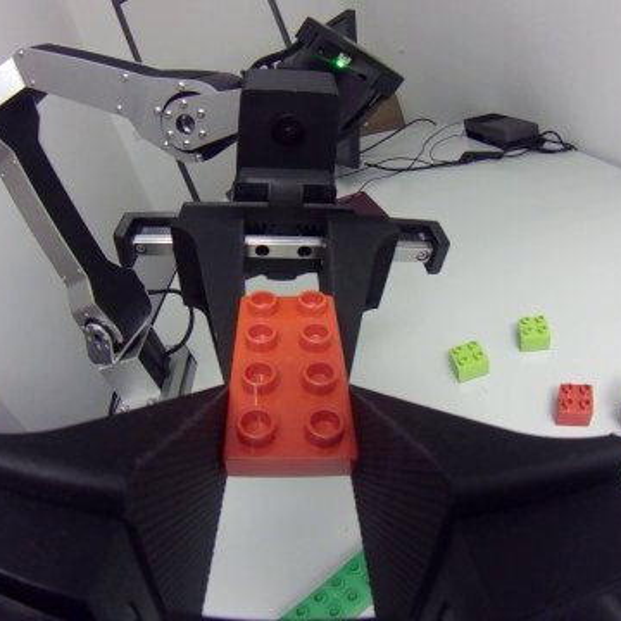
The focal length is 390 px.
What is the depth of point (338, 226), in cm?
16.0
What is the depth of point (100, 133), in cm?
219.1
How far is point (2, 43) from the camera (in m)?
1.23
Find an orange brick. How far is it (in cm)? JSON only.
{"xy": [288, 413], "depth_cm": 9.4}
